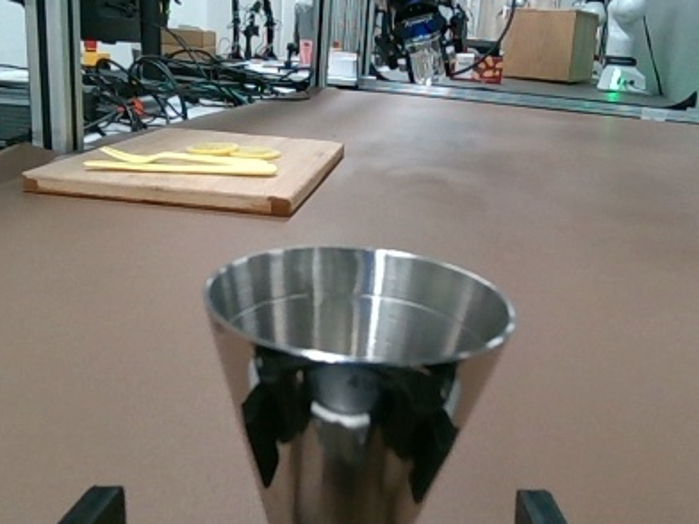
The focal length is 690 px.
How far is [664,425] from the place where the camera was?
0.30 m

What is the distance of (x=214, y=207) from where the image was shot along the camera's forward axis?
1.944ft

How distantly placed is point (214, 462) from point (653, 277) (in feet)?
1.22

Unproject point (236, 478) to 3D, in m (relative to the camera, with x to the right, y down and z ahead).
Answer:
(-0.040, 0.077, 0.248)

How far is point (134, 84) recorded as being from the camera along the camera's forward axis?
1.17 metres

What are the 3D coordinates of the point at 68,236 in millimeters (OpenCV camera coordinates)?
(-202, -19, 501)

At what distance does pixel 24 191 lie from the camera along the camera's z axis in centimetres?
60.9

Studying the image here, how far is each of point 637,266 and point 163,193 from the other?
1.282 feet

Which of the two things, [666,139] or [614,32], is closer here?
[666,139]

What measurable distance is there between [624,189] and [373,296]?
30.12 inches

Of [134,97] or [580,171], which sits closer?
[580,171]

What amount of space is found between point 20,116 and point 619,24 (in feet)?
9.06

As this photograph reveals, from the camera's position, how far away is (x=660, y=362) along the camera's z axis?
362 millimetres

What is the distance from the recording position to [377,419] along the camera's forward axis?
0.09 m

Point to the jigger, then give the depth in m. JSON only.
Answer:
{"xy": [357, 416], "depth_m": 0.091}

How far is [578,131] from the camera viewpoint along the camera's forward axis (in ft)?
4.59

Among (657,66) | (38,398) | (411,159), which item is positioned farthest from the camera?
(657,66)

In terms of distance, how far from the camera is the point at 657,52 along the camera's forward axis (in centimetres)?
288.0
